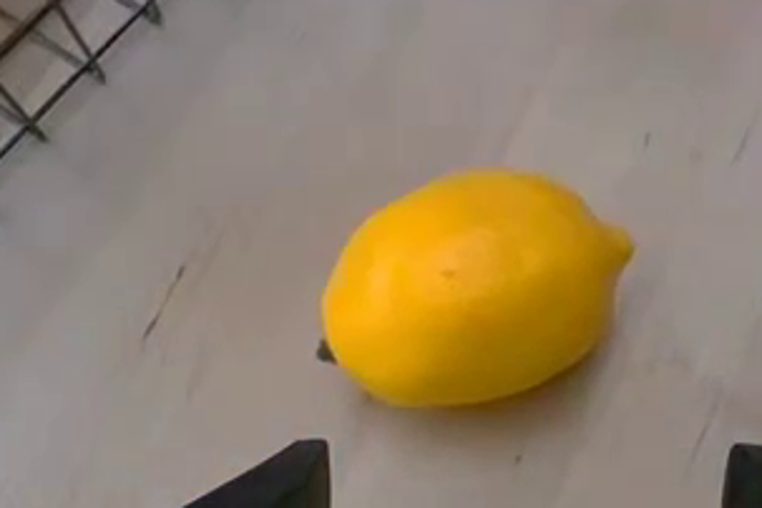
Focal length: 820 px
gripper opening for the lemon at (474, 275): 6.6 cm
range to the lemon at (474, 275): 17.0 cm
